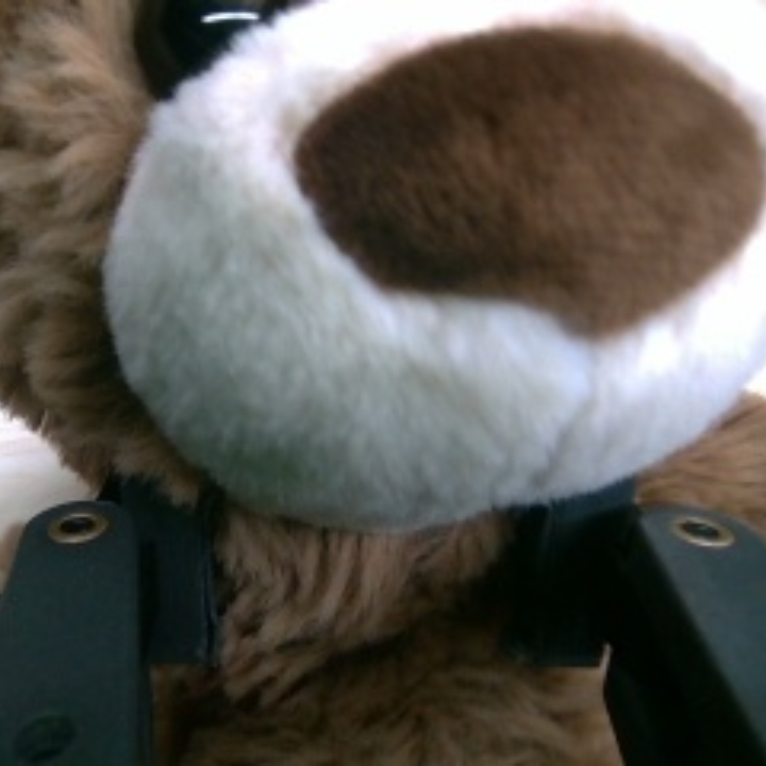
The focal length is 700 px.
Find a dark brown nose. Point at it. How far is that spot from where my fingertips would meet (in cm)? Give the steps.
Where the fingertips would meet: pixel (349, 429), depth: about 11.4 cm
Dark brown nose: pixel (531, 167), depth: about 5.7 cm
Ahead = object depth - fingertip depth = 5.7 - 11.4 = -5.7 cm
Right of the fingertips: about 1.0 cm
Down from the fingertips: about -2.5 cm
Total distance = sqrt(ahead^2 + right^2 + down^2) = sqrt((-5.7)^2 + 1.0^2 + (-2.5)^2) = 6.3 cm
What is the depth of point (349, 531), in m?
0.075
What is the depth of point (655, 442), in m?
0.065
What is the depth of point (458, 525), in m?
0.078
